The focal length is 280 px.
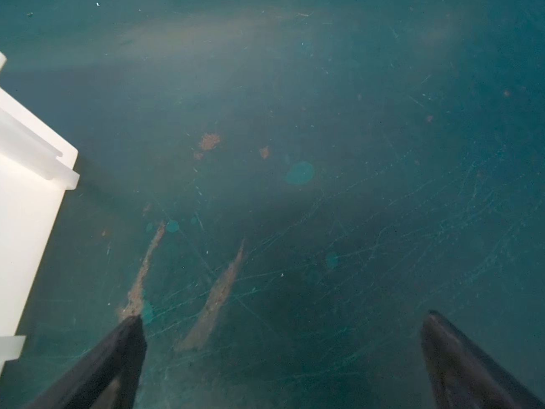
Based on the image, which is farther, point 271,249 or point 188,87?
point 188,87

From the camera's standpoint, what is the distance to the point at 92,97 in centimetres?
22.1

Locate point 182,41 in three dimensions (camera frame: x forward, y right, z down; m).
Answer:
(0.237, -0.080, -0.135)

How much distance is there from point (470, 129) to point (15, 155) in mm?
270

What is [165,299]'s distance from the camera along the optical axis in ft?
0.535

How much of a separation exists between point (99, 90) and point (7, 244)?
0.129m

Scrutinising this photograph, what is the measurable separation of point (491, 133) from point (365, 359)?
0.157 meters

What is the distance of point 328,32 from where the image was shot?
22.8cm

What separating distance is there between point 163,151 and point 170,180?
2.3 cm

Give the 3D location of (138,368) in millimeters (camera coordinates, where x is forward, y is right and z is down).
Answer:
(101, -45, 51)

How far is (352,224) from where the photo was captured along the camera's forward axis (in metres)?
0.169

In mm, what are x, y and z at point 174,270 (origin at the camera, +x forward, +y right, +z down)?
(168, -57, 34)

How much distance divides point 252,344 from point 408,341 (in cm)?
7.8

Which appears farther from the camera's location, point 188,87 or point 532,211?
point 188,87

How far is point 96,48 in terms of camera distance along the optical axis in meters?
0.242

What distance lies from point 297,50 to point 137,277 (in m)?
0.195

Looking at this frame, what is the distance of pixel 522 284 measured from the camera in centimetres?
15.1

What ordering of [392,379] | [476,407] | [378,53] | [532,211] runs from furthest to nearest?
[378,53], [532,211], [392,379], [476,407]

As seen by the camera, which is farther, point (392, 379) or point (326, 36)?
point (326, 36)

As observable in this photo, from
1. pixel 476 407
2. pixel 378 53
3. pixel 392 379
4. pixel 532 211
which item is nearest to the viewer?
pixel 476 407

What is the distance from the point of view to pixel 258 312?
15.7cm

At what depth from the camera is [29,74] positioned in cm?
23.7

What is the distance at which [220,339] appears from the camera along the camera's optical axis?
0.154m
